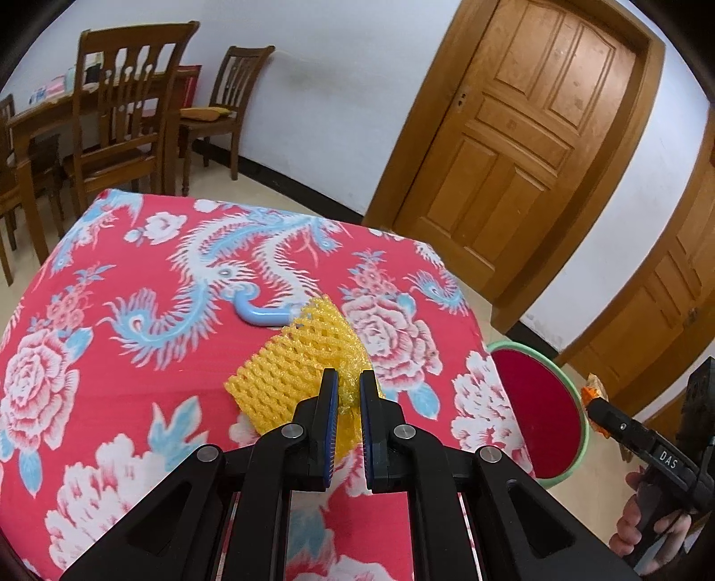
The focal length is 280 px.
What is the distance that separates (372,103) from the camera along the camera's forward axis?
1.074 meters

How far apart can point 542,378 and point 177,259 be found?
58.1cm

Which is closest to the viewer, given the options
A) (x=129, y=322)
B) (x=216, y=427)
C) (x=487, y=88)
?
(x=216, y=427)

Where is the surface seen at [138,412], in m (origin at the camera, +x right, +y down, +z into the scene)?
(-0.154, 0.077, 0.144)

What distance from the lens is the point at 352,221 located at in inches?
58.43

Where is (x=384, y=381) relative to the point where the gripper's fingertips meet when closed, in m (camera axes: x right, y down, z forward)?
(0.030, 0.033, 0.111)

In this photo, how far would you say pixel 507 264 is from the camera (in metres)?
1.368

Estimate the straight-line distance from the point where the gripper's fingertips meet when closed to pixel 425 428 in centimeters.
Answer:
13.1

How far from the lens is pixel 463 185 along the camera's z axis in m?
1.314

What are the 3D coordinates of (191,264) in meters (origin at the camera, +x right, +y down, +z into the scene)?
(-0.171, -0.045, 0.258)

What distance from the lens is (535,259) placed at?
1.197 metres

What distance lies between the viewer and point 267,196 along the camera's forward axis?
153.6cm

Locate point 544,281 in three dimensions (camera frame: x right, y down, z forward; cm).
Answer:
(93.6, -12.0, 109.4)

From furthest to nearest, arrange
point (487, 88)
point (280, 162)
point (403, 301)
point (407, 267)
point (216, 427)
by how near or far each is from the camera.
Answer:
point (280, 162)
point (487, 88)
point (407, 267)
point (403, 301)
point (216, 427)

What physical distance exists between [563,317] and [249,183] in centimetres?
202.2

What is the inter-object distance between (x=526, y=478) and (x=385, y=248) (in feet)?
1.243

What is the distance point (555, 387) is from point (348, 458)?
416 millimetres

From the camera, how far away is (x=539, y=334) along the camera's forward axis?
1247mm

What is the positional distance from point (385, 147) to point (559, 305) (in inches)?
46.54

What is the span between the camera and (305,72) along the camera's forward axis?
109.4 centimetres

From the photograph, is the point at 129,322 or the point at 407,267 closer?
the point at 129,322

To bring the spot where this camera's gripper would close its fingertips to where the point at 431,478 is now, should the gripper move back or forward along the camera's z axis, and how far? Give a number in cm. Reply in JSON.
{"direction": "back", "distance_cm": 7.5}

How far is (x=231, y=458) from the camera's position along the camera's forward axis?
6.6 centimetres

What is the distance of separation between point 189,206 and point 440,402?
1.319 ft

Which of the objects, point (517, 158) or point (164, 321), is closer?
point (164, 321)

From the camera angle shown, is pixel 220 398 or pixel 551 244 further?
pixel 551 244

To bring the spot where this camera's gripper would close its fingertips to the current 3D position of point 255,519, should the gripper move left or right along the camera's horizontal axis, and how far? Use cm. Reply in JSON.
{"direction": "left", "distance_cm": 2.0}
